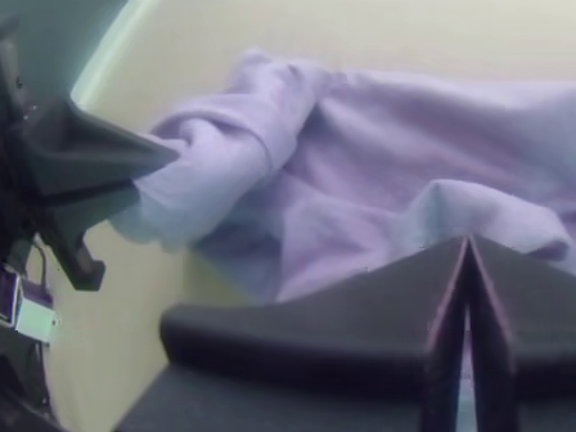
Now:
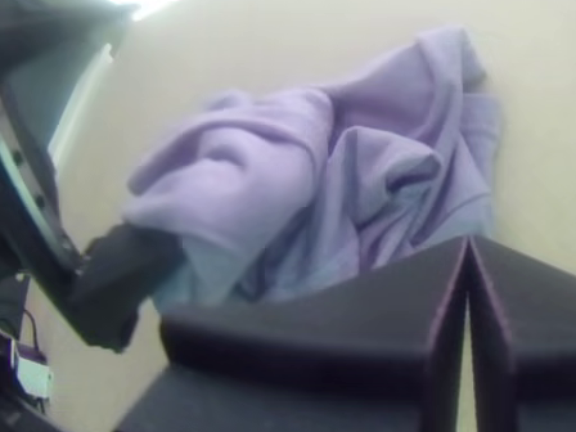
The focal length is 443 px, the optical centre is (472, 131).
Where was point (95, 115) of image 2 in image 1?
[145, 41]
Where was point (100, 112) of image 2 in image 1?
[151, 40]
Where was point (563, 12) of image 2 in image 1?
out of view
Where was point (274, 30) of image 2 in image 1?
out of view
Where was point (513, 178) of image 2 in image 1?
out of view
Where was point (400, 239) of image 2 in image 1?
out of view
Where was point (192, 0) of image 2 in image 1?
out of view
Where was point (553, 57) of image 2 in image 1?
out of view
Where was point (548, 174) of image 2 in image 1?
out of view
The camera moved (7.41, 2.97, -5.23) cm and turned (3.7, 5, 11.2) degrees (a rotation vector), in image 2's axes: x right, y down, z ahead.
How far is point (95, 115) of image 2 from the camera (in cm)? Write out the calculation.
Match in image 1: (145, 41)
Lens distortion: too large to triangulate
Depth ≈ 58.9 cm
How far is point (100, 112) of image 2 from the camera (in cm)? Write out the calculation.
Match in image 1: (151, 40)
Lens distortion: too large to triangulate
Depth ≈ 57.6 cm
